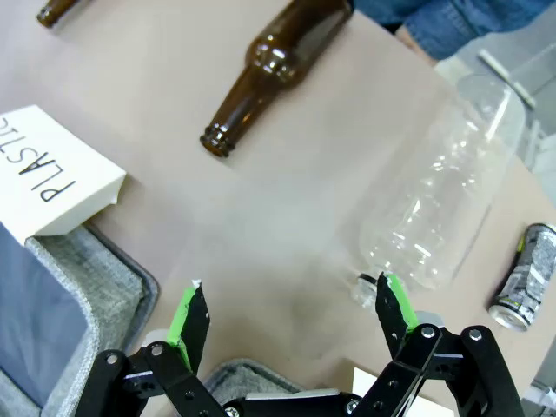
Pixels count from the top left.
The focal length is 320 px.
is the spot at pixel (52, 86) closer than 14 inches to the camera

yep

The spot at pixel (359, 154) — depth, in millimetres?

217

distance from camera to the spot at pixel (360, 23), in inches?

8.7

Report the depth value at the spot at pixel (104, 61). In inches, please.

8.1

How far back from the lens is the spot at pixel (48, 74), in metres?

0.210

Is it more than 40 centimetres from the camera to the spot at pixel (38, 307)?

nope

